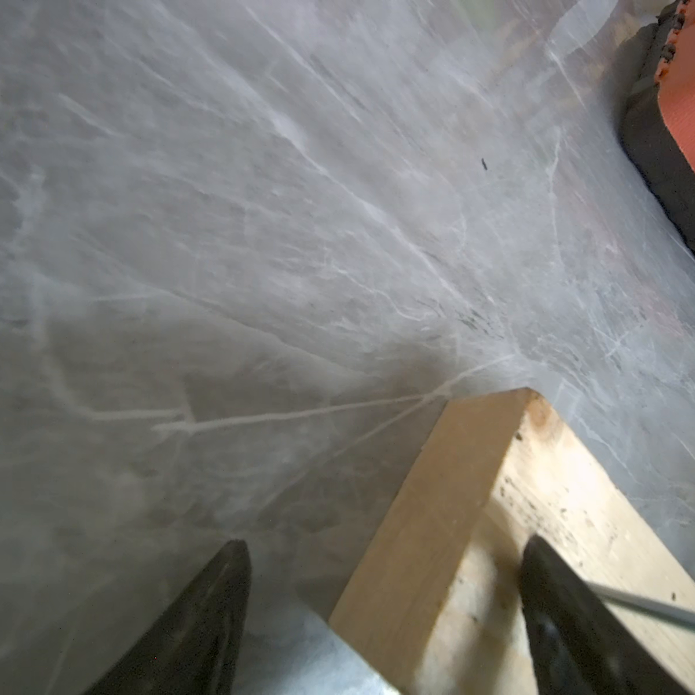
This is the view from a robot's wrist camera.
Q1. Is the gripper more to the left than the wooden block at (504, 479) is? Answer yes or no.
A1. yes

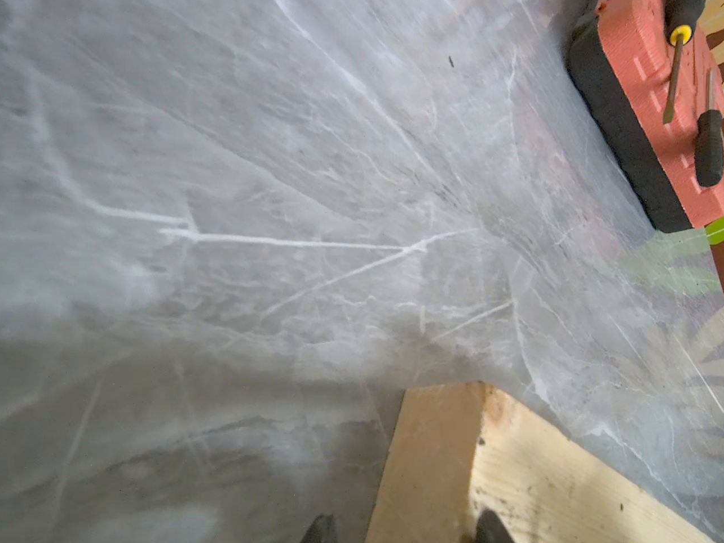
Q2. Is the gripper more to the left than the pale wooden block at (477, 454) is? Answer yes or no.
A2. yes

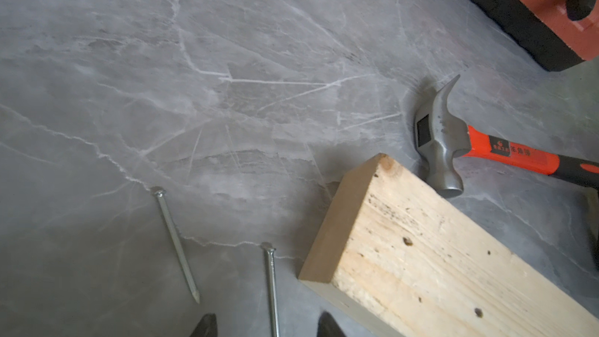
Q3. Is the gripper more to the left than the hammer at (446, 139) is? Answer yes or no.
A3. yes

